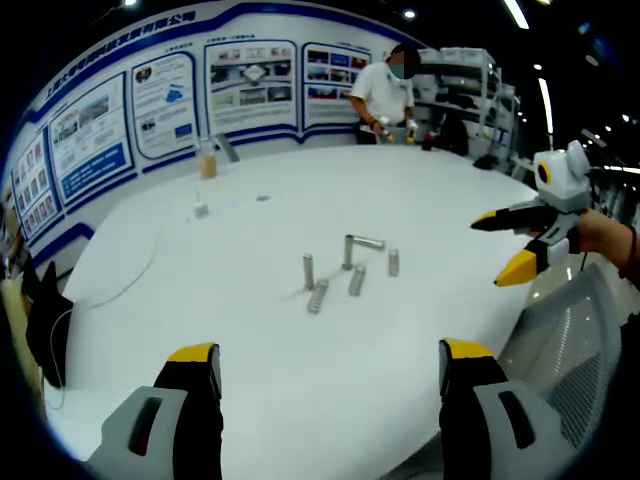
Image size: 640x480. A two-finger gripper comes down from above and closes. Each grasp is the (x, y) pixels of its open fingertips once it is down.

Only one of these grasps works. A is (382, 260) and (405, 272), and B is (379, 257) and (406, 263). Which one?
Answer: B

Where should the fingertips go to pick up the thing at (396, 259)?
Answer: [[381, 260], [404, 263]]

